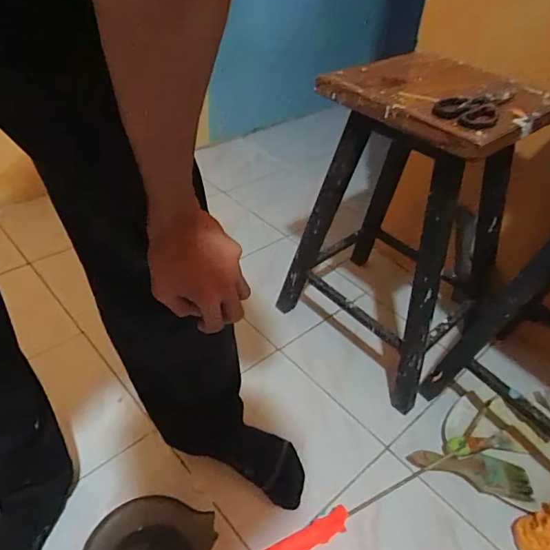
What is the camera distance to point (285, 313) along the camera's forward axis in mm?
1128

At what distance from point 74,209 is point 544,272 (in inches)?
31.57

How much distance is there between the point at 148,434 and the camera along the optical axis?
2.803ft

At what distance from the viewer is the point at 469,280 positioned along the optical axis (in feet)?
3.306

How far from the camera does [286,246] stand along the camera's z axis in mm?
1374

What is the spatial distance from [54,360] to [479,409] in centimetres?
86.5

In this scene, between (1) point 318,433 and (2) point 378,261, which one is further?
(2) point 378,261

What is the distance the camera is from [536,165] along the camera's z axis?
88.3 cm

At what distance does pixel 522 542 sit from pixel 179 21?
0.864 meters

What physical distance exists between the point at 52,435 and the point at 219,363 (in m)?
0.265

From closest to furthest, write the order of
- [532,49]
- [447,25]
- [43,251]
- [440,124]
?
[440,124] < [532,49] < [447,25] < [43,251]

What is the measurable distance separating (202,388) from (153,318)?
5.88 inches

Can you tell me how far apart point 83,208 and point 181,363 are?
258 mm

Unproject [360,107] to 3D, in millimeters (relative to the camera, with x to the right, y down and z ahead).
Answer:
(132, -257, 709)

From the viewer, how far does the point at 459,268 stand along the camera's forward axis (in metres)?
1.044

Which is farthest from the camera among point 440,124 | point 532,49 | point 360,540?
point 532,49

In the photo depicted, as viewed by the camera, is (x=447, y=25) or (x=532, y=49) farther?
(x=447, y=25)

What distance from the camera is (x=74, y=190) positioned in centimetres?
55.5

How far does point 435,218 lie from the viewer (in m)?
0.731

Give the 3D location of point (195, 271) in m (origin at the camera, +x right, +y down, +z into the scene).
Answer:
(-0.076, -0.003, 0.446)

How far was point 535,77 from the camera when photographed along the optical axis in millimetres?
795

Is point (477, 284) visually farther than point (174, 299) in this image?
Yes

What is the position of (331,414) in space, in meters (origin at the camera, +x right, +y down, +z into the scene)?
(0.114, 0.278, 0.926)
